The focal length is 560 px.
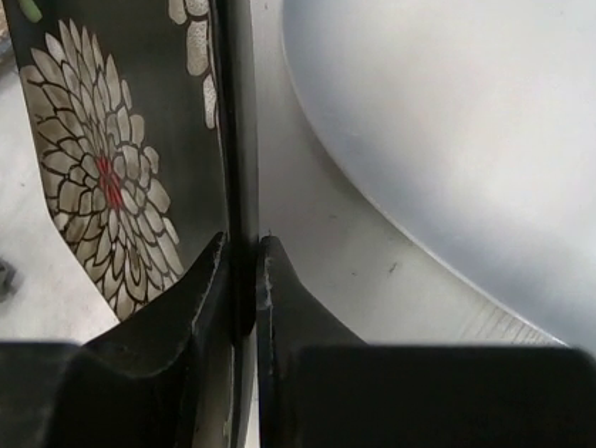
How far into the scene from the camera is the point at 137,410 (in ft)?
0.11

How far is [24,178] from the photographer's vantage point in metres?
0.31

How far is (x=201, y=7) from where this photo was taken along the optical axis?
12.5 centimetres

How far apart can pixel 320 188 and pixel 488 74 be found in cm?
9.3

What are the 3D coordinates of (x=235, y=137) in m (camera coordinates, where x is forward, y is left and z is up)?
(0.129, 0.015, 0.020)

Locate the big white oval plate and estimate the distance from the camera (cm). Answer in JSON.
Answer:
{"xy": [527, 123], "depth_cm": 24.8}

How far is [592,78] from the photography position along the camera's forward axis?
242 mm

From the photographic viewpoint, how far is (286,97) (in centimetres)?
27.8

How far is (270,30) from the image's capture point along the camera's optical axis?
0.927ft

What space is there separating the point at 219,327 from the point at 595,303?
19.4cm

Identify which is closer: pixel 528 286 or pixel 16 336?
pixel 528 286

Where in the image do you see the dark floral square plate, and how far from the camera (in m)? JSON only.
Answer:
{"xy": [100, 123], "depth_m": 0.200}

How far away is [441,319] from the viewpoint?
0.841ft

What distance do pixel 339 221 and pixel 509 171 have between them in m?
0.08

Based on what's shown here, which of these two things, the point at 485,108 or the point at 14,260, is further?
the point at 14,260

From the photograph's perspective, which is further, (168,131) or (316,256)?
(316,256)

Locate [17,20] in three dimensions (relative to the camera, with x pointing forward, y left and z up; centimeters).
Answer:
(20.1, 10.7, 7.7)

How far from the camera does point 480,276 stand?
0.23 metres

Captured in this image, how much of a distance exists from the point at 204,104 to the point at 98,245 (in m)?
0.11
